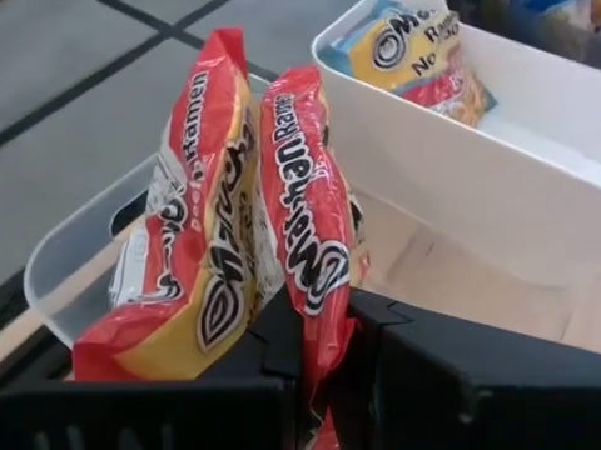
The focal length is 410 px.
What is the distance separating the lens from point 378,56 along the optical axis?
229mm

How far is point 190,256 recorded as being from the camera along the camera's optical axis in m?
0.12

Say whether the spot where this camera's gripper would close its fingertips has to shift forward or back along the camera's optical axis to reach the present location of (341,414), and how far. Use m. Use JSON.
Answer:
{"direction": "back", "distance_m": 0.035}

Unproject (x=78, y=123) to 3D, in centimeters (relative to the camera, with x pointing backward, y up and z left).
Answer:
(-146.7, 38.6, 84.1)

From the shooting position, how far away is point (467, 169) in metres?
0.21

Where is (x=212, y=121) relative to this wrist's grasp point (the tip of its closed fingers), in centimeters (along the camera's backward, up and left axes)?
(-2.8, 5.6, 3.2)

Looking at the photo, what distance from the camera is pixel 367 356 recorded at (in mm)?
67

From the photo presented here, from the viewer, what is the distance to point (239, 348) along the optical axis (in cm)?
6.7

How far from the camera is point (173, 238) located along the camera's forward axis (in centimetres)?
12.1

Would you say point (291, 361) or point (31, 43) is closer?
point (291, 361)

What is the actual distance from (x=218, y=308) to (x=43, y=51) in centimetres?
214.5

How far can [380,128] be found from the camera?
0.22 metres

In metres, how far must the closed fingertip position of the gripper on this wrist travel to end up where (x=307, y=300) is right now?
0.03

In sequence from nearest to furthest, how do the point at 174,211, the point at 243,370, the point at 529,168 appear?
the point at 243,370 → the point at 174,211 → the point at 529,168

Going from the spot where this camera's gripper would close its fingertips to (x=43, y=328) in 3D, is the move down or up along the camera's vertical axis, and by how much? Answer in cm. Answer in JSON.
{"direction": "down", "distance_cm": 3.3}

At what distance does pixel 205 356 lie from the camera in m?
0.11

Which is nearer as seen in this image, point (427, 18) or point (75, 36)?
point (427, 18)

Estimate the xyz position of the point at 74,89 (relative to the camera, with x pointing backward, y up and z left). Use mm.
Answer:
(-1579, 554, 922)

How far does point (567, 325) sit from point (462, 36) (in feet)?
0.66

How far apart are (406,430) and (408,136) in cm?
18.4

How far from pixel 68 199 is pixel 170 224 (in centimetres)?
133.2

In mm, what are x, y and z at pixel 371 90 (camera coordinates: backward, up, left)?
(-204, 67, -34)

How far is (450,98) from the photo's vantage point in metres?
0.25

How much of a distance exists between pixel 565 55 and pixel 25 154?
156.9cm

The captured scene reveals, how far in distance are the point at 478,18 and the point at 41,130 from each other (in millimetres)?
1568

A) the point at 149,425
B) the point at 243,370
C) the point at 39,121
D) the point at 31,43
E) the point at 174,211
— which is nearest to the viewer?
the point at 149,425

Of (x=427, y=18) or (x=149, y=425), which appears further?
(x=427, y=18)
